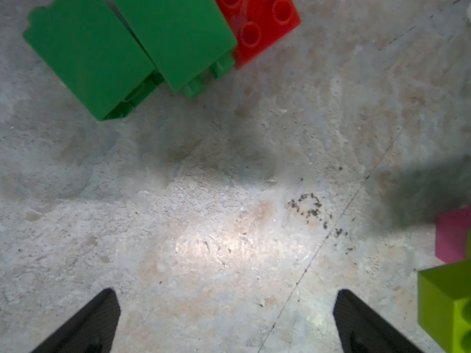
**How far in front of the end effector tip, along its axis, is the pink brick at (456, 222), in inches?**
Roughly 2.0 in ahead of the tips.

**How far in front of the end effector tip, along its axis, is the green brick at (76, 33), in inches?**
Roughly 1.4 in ahead of the tips.

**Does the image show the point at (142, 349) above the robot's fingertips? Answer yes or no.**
No.

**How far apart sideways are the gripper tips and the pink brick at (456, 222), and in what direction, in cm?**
14.4 cm right or so.

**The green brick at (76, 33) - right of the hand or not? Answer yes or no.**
no

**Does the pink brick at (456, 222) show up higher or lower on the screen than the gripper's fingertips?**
In the image, the pink brick at (456, 222) appears higher than the gripper's fingertips.

